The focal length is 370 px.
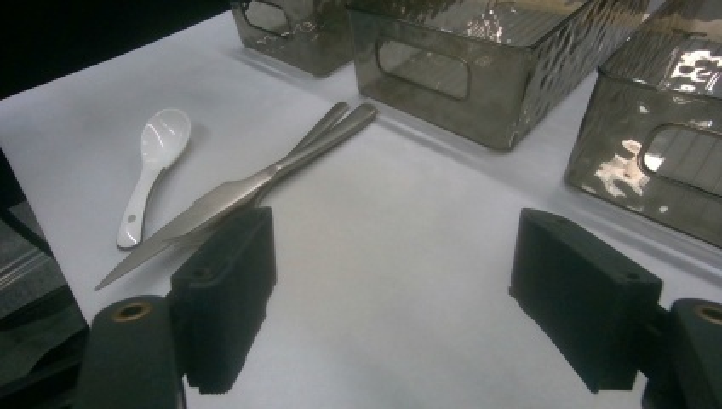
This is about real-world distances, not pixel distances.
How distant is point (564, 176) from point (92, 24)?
0.773 metres

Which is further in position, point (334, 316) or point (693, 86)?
point (693, 86)

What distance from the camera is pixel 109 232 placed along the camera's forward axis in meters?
0.255

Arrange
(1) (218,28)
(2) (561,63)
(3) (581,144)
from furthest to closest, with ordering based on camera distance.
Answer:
(1) (218,28), (2) (561,63), (3) (581,144)

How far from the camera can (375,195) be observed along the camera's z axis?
0.822ft

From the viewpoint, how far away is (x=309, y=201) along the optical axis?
25.2cm

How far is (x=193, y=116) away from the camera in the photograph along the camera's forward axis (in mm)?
347

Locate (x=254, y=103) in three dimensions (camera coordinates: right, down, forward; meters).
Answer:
(-0.100, -0.096, 0.351)

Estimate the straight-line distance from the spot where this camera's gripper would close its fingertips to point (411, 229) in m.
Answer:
0.118

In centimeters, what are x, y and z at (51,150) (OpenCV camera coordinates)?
(-27.9, -4.9, 33.3)

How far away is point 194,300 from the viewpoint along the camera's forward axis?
66 millimetres

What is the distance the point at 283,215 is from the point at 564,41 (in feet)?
0.704

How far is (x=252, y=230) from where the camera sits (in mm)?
85

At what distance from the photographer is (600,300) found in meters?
0.071

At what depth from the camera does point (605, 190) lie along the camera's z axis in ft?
0.708

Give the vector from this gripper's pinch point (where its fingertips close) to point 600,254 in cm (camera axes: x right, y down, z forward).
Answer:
(4.0, 0.4, -3.7)

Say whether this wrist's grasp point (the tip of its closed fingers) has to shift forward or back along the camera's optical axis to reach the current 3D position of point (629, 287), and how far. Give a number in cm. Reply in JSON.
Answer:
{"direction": "back", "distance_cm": 4.7}

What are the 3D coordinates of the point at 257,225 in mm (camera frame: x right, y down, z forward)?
(-24, 5, 88)

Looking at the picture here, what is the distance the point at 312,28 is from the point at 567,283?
1.051ft

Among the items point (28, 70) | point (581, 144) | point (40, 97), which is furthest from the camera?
point (28, 70)

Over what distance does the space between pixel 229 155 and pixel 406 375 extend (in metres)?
0.216

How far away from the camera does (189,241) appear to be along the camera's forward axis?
0.229 m

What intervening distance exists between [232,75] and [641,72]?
364 millimetres

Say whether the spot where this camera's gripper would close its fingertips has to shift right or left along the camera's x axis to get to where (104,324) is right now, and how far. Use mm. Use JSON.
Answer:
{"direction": "left", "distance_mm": 51}

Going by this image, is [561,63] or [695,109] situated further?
[561,63]

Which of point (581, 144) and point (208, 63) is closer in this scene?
point (581, 144)

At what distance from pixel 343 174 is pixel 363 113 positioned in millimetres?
69
